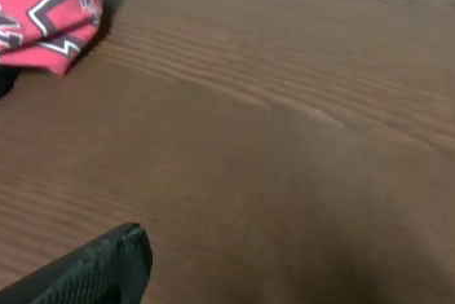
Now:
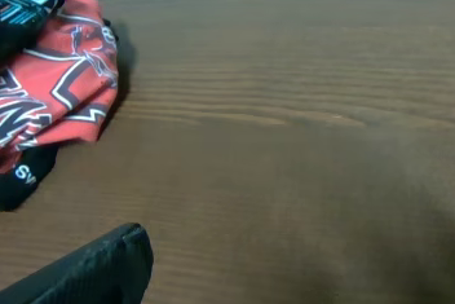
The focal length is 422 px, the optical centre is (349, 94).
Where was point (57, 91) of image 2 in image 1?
[34, 13]
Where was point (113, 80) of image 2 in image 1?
[95, 17]
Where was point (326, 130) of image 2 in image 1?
[305, 122]
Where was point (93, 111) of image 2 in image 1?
[67, 44]
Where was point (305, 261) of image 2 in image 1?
[261, 248]
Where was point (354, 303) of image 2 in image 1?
[302, 299]
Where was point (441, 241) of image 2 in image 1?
[397, 256]
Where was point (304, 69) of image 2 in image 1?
[294, 56]
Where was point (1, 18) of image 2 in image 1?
out of view
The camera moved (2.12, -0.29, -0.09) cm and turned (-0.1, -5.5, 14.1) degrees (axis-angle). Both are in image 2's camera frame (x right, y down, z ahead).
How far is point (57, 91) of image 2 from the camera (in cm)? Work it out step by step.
Same point in image 1: (34, 13)
Lens distortion: small
Corrected for the turn = (34, 13) rotated by (0.1, 5.5, -14.1) degrees = (83, 87)
Shift in x = 83 - 57 = 26 px
Pixels from centre = 83 - 349 = -266 px
Depth = (focal length · move right - pixels from centre · move ahead) / shift = (422 · 2.12 - (-266) · (-0.09)) / 26 = (894.64 - 23.94) / 26 = 870.7 / 26 = 33.5 cm
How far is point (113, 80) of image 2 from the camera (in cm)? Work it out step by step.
Same point in image 1: (95, 17)
Lens distortion: small
Corrected for the turn = (95, 17) rotated by (0.1, 5.5, -14.1) degrees = (137, 76)
Shift in x = 137 - 113 = 24 px
Pixels from centre = 137 - 349 = -212 px
Depth = (focal length · move right - pixels from centre · move ahead) / shift = (422 · 2.12 - (-212) · (-0.09)) / 24 = (894.64 - 19.08) / 24 = 875.56 / 24 = 36.5 cm
